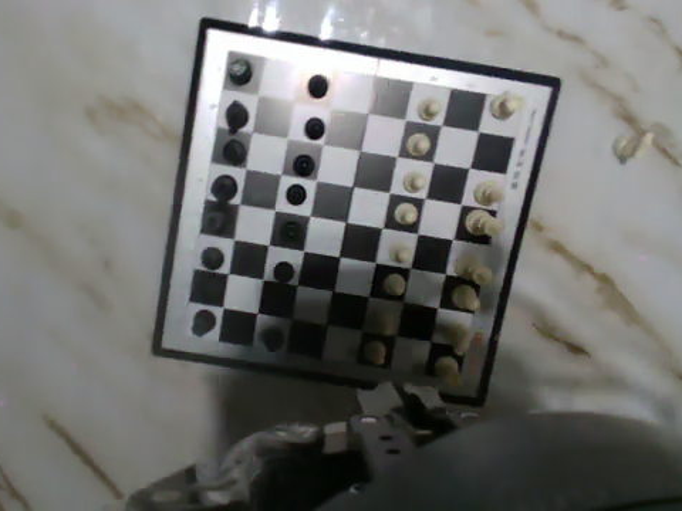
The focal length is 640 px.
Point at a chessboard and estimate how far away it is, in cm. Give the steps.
Location: (363, 149)
Edge pixels: (176, 186), (518, 243)
Size in pixels = √((518 − 176)² + (243 − 186)²) = 347 px
Physical size ≈ 22.0 cm
Distance = focal length × physical size / size in pixels = 640 × 22.0 / 347 = 40.6 cm
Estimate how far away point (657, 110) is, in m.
0.405
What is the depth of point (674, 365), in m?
0.433
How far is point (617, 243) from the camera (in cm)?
41.9
